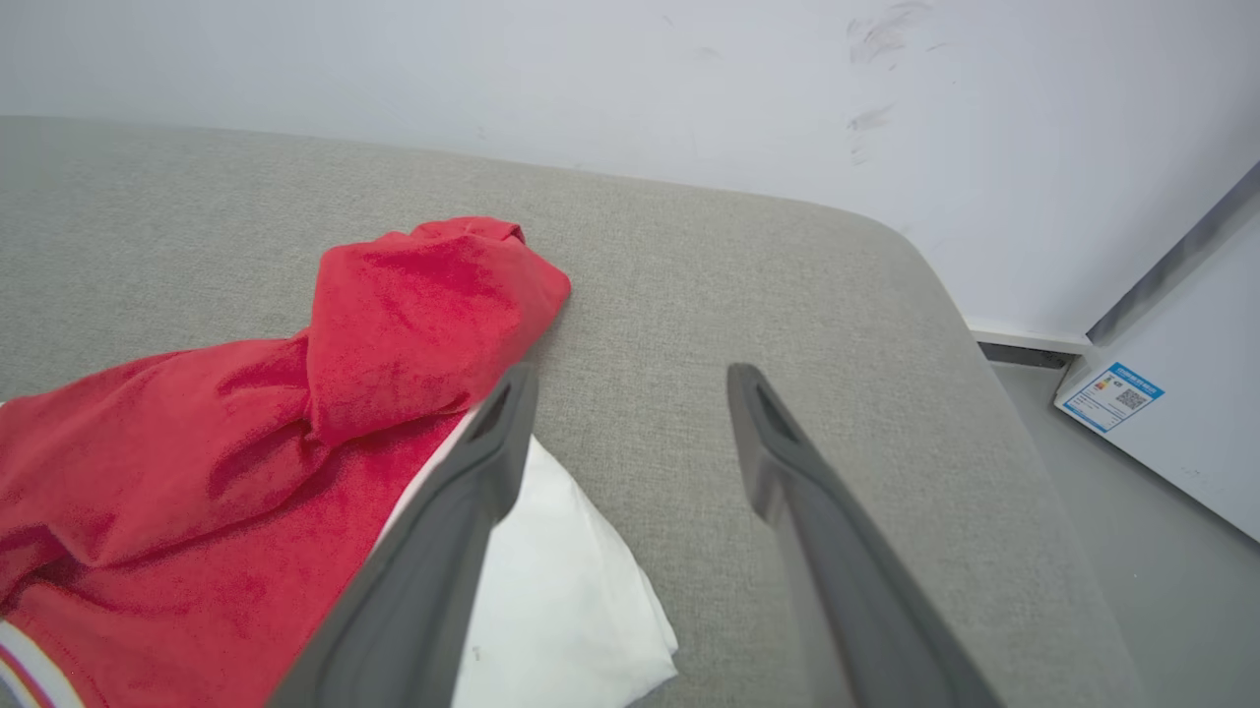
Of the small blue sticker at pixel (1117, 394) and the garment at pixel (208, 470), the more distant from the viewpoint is the small blue sticker.
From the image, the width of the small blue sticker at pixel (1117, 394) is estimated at 9.4 cm.
